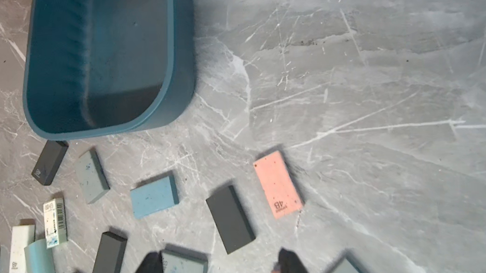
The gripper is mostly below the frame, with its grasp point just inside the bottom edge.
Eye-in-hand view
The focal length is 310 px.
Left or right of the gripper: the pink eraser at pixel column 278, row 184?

right

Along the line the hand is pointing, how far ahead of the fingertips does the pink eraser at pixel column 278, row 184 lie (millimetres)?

roughly 131 millimetres

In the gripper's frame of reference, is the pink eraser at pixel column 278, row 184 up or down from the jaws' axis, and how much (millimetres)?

down 86 millimetres

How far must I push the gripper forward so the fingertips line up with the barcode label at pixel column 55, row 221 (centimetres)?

roughly 16.8 centimetres

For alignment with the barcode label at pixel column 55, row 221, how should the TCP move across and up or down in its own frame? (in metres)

left 0.172 metres / down 0.168 metres

